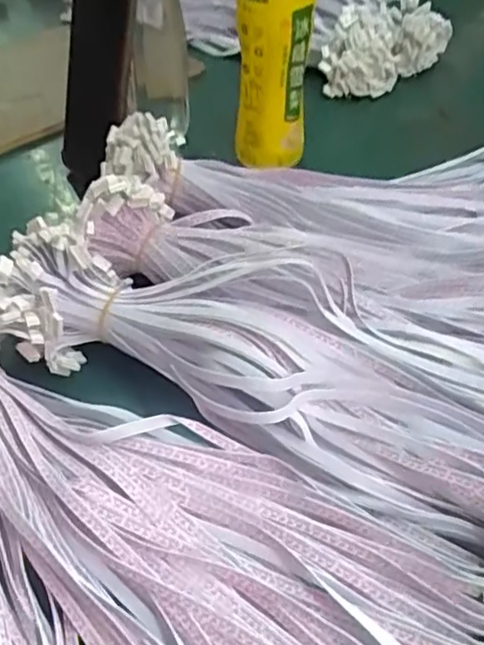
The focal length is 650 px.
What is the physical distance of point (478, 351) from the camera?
42.7cm

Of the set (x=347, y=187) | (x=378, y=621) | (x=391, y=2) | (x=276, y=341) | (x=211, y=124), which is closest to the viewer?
(x=378, y=621)

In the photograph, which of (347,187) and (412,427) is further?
(347,187)

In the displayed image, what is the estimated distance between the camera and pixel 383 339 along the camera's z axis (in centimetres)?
43.0

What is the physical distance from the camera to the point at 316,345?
414mm

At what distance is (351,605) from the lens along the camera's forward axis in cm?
29.6

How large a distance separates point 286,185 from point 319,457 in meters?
0.261

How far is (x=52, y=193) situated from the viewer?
66.0cm

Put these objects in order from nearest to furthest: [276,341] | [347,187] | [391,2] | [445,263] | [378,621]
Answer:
[378,621] < [276,341] < [445,263] < [347,187] < [391,2]

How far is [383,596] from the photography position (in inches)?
11.75

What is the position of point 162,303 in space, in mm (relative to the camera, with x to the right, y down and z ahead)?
(-51, -11, 428)

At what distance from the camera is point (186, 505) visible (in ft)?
1.122

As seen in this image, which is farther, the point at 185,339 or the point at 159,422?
the point at 185,339

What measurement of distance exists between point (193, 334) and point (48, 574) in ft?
0.543

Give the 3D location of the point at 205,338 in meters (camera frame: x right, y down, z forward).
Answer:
(-0.022, 0.011, 0.404)

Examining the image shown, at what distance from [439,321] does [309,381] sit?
12.6 centimetres

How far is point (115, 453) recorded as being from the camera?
0.354m

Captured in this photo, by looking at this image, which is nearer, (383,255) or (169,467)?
(169,467)

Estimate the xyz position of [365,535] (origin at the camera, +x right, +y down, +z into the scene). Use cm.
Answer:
(6.5, 11.1, 32.7)

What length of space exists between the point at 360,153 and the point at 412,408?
457mm

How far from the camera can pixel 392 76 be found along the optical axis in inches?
29.99

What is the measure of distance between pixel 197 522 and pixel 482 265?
0.943ft

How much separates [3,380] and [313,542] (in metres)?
0.206
